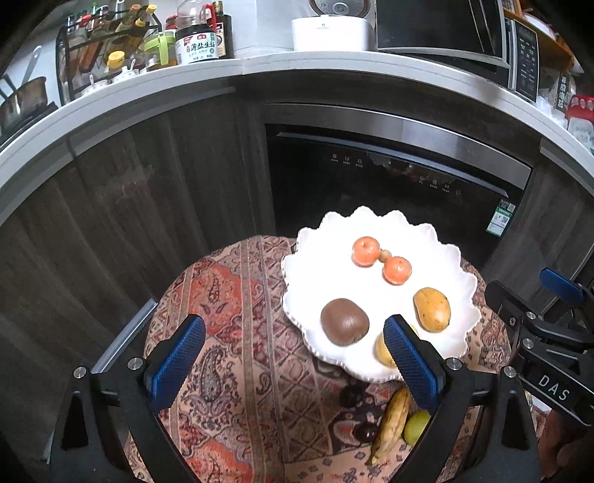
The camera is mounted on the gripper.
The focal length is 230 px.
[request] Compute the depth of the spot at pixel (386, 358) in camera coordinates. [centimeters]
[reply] It's 22.3 centimeters away.
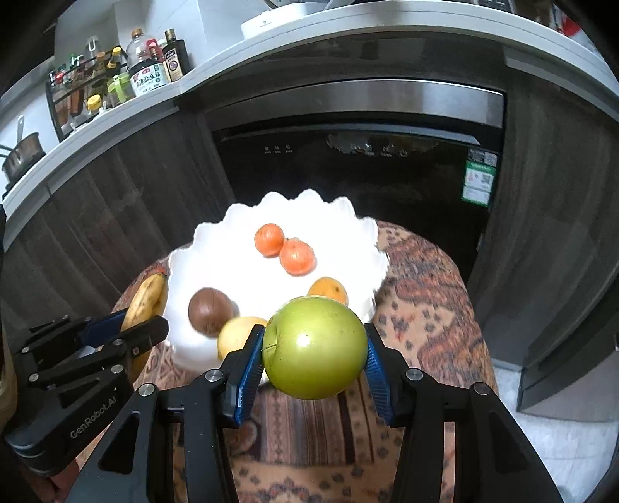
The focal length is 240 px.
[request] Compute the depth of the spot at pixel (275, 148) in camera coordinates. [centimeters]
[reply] It's 43.3 centimeters away.
